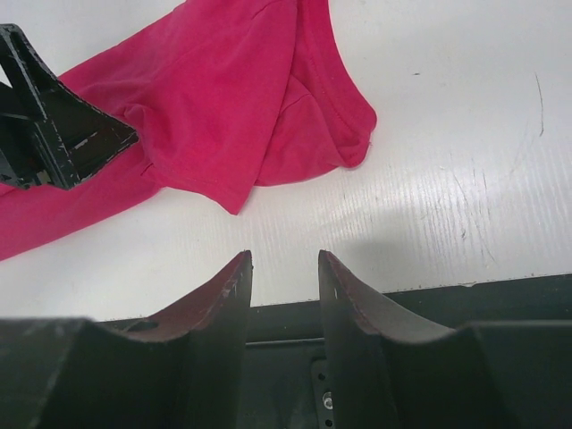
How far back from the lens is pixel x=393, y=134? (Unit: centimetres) 29.9 centimetres
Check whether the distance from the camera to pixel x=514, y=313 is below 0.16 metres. no
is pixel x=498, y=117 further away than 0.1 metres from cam yes
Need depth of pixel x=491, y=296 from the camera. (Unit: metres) 0.274 metres
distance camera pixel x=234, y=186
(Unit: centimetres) 32.5 centimetres
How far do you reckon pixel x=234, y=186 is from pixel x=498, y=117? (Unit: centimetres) 22.8 centimetres
